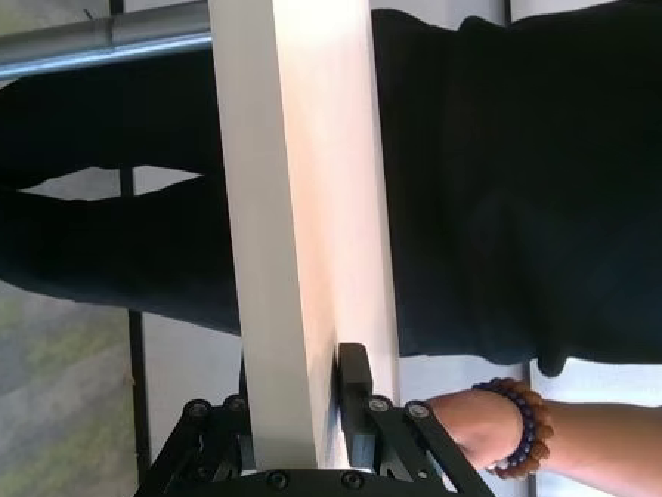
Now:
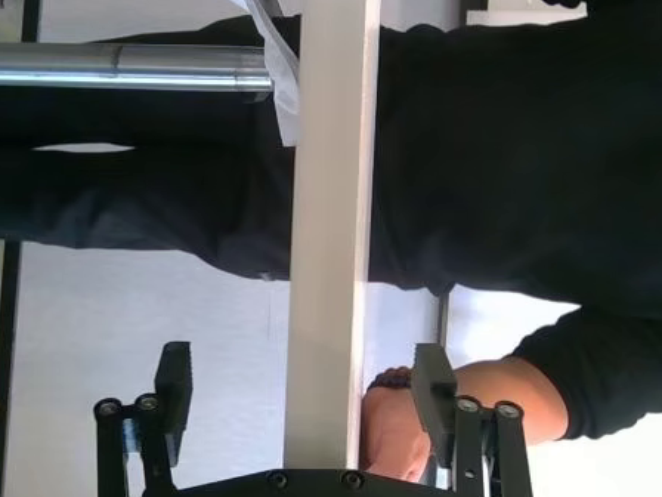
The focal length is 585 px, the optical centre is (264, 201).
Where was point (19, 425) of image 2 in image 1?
[156, 390]
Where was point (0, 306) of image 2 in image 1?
hidden
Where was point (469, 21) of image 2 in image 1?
out of view
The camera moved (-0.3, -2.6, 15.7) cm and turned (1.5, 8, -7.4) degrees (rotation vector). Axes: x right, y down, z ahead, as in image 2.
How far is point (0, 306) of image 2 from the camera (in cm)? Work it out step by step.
Match in image 1: hidden, so can't triangulate
Depth ≈ 134.8 cm
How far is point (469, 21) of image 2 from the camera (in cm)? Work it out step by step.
Match in image 1: out of view, so can't triangulate
Depth ≈ 119.4 cm
